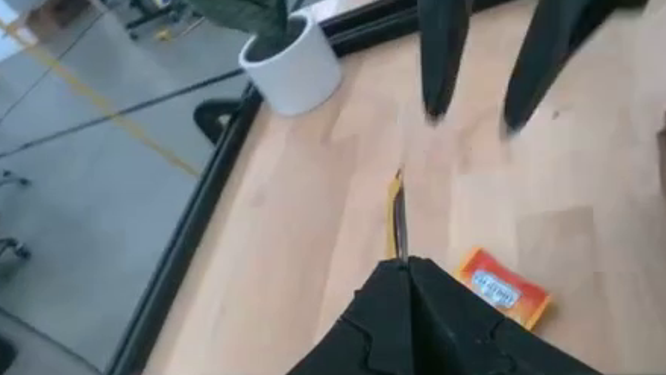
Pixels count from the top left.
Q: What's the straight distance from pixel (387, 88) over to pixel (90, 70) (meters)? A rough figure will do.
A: Approximately 4.8 m.
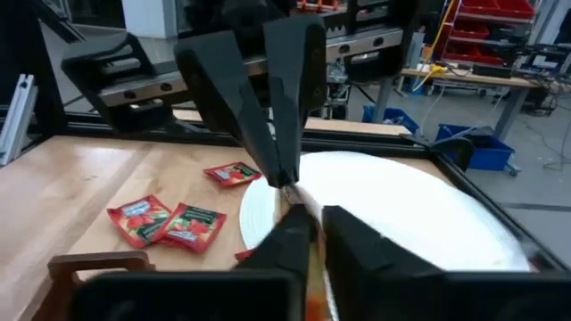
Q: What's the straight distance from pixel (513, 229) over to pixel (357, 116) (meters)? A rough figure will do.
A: Approximately 2.7 m.
